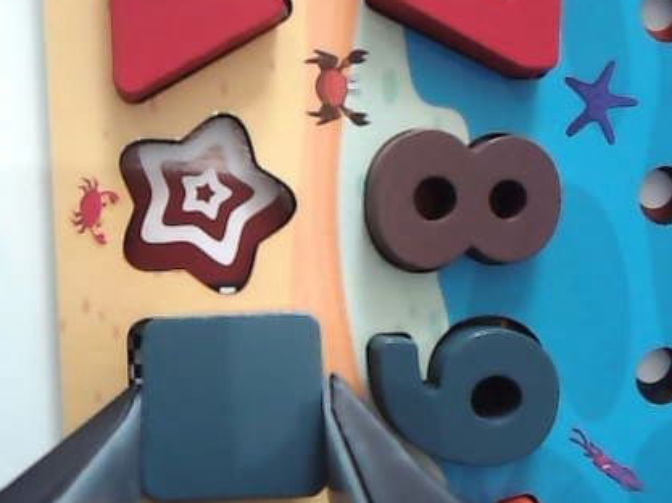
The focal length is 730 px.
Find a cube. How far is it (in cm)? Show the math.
Pixel: (232, 405)
Endpoints: (226, 316), (233, 498)
Span in pixels = sqrt((233 - 226)^2 + (498 - 316)^2) = 182 px
True span: about 3.1 cm
Depth = focal length * true span / span in pixels = 730 * 3.1 / 182 = 12.4 cm
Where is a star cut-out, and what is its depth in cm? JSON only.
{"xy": [208, 199], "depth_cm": 14.7}
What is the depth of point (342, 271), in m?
0.148
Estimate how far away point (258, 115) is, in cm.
14.3
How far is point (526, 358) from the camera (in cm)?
14.7
